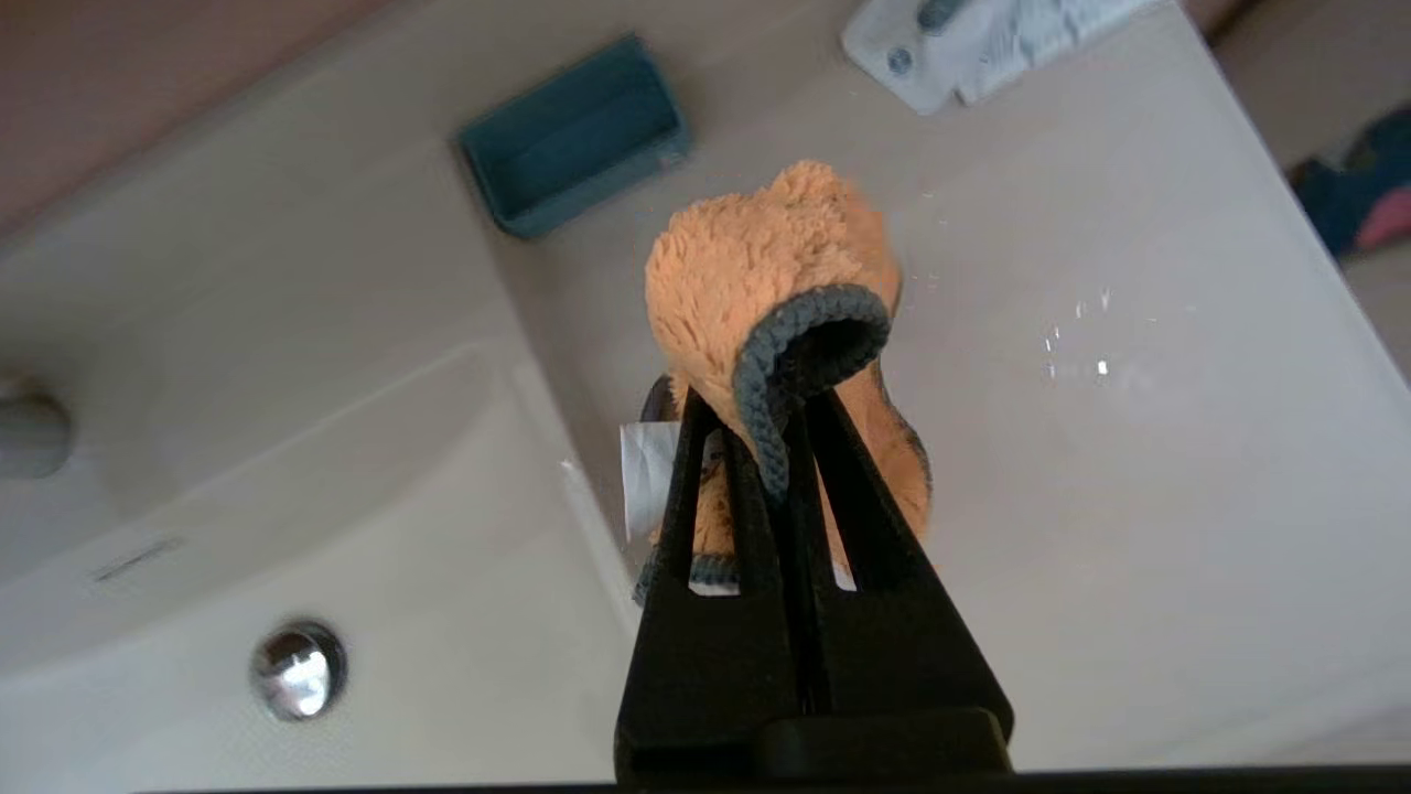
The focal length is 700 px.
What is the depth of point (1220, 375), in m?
0.354
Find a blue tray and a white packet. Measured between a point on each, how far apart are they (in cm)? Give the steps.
Blue tray: at (573, 138), depth: about 40.6 cm
White packet: at (991, 44), depth: about 37.5 cm
Offset across the image: about 23.5 cm
Depth offset = 40.6 - 37.5 = 3.1 cm
Total distance = sqrt(offset across the image^2 + depth offset^2) = sqrt(23.5^2 + 3.1^2) = 23.7 cm
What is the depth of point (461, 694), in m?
0.486
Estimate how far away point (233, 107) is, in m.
0.320
